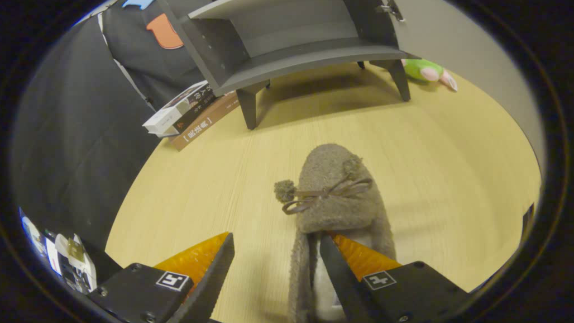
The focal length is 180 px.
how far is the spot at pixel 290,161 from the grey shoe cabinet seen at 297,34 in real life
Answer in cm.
43.0
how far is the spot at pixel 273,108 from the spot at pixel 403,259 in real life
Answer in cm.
42.6
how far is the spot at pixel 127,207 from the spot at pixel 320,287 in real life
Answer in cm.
49.0
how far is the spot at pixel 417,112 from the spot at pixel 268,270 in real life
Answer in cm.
38.1
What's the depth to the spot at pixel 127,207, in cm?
32.5
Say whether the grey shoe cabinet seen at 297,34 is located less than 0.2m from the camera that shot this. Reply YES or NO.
NO
